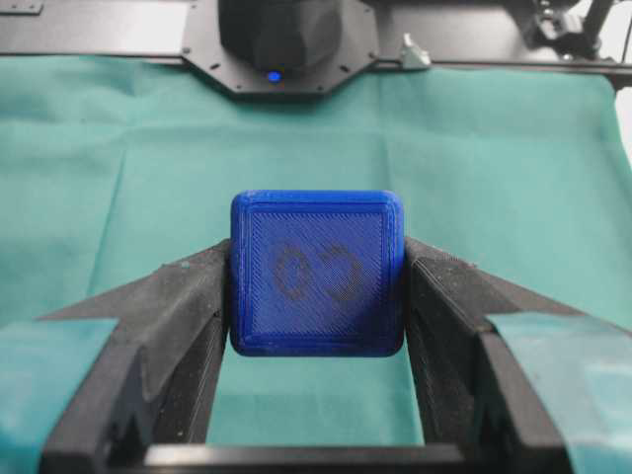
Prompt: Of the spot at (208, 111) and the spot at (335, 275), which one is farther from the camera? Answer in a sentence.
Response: That's the spot at (208, 111).

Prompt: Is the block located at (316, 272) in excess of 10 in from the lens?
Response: no

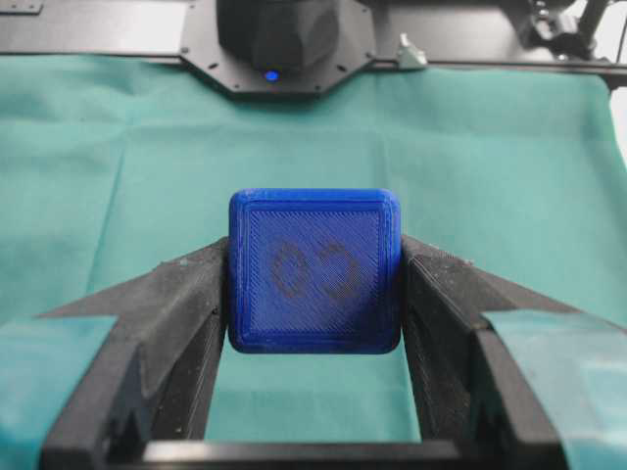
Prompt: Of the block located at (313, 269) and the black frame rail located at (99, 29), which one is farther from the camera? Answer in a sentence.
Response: That's the black frame rail.

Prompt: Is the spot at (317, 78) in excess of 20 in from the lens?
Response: yes

